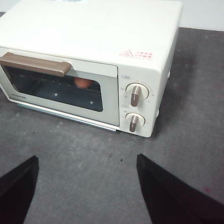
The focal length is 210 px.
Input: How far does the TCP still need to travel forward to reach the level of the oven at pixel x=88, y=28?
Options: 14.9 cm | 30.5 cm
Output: 30.5 cm
